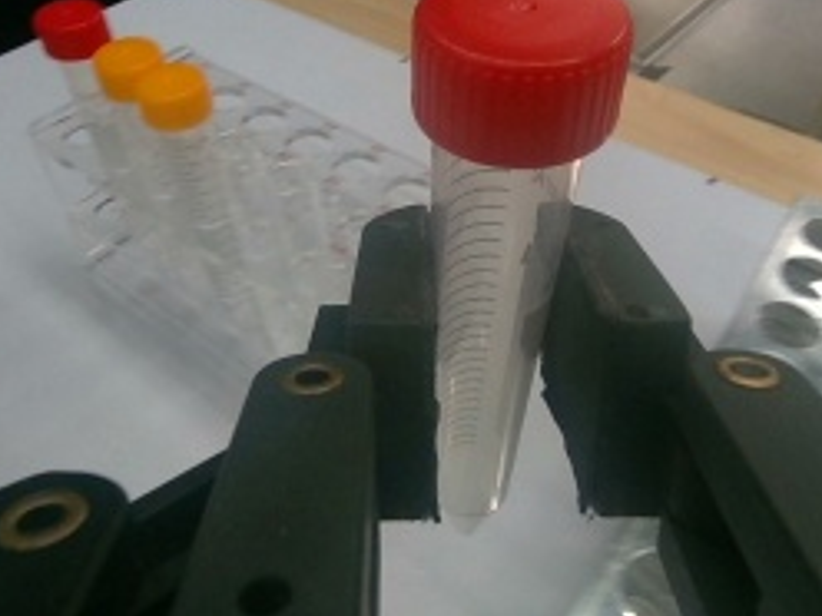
Prompt: In the camera's view, should the gripper head right or left to get from the red cap at (522,28) to the orange cap at (170,91)?
Response: left

Prompt: To find the orange cap at (170,91) in a copy of this photo flipped top-to-bottom, should you look on the left or right?
Response: left

Prompt: With a depth crop keeping only points farther than some threshold, which of the red cap at (522,28) or the orange cap at (170,91) could be kept while the other is removed?
Response: the orange cap

Prompt: In a nearest-first ordering of the orange cap at (170,91) and the red cap at (522,28) by distance from the camera, would placing the red cap at (522,28) first be correct or wrong?
Response: correct

